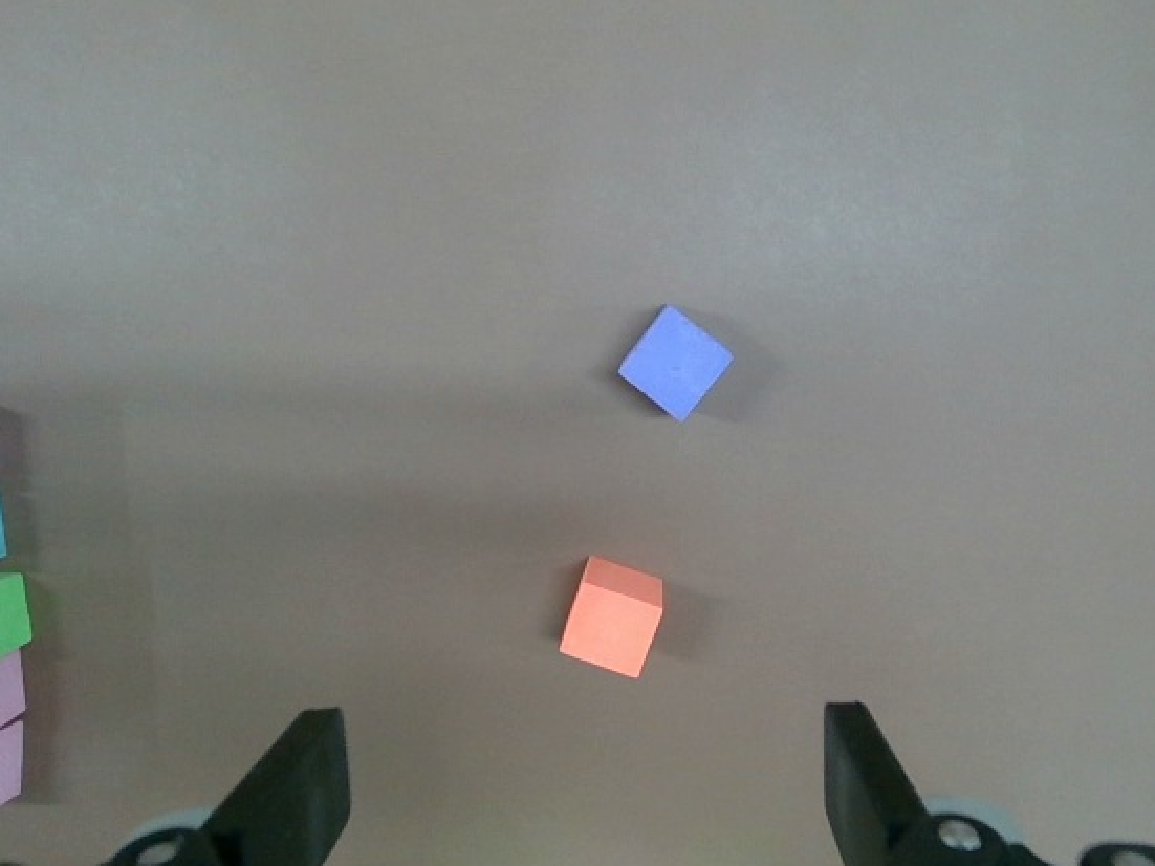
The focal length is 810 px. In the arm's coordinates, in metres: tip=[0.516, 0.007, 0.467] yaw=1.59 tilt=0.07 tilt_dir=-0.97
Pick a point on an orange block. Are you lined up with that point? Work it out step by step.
Orange block: pixel (611, 617)
Going straight down, the gripper lands at: (657, 404)
Gap right in the image ≈ -0.034 m
Gap up in the image ≈ -0.152 m
Image right, in the arm's axes = (cos(yaw), sin(yaw)) = (cos(1.59), sin(1.59)) = (-0.019, 1.000)
Image up, in the arm's axes = (-sin(yaw), cos(yaw)) = (-1.000, -0.019)
Move = gap right × image right + gap up × image up = -0.034 × (-0.019, 1.000) + (-0.152) × (-1.000, -0.019) = (0.153, -0.031) m
Goal = tip + move = (0.516, 0.007) + (0.153, -0.031) = (0.669, -0.024) m
Length of the move = √(0.153² + (-0.031)²) = 0.156 m
Lined up (within 0.02 m)? 0.156 ≥ 0.02, so no
